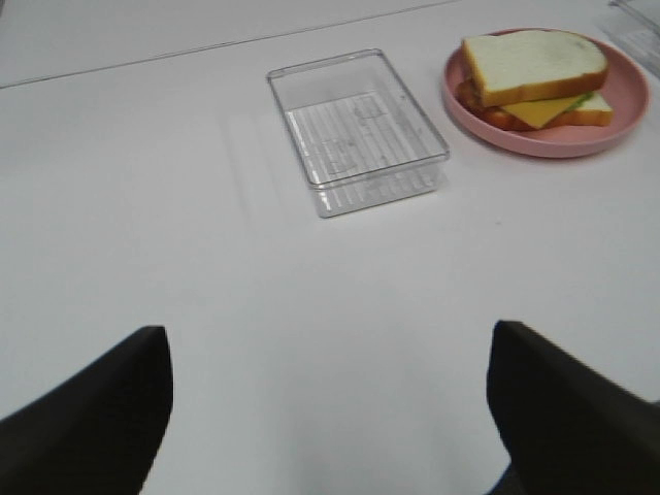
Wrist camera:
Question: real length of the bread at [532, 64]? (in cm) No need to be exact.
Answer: approximately 14 centimeters

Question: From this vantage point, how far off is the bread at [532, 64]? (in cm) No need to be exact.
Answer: approximately 53 centimeters

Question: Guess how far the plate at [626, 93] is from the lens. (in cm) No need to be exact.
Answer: approximately 55 centimeters

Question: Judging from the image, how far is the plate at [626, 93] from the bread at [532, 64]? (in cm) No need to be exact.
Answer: approximately 11 centimeters

